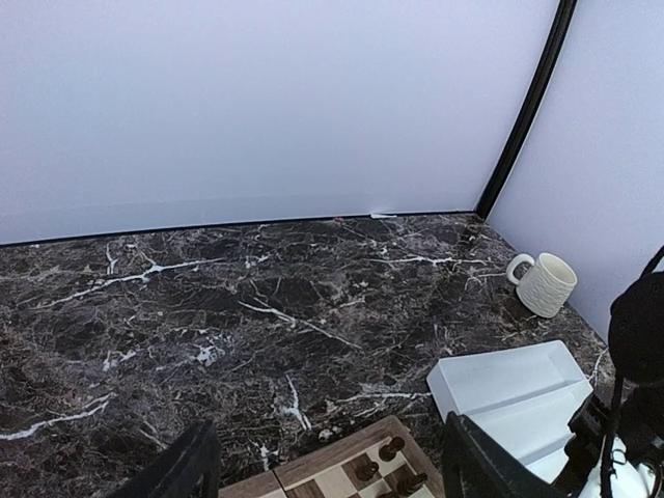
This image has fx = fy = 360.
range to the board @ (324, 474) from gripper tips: 23.8 cm.
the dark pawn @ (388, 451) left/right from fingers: Right: 5.9 cm.
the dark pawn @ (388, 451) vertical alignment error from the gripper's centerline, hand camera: Down: 20.9 cm.
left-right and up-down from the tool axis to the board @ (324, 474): Left: 0.2 cm; down: 21.2 cm.
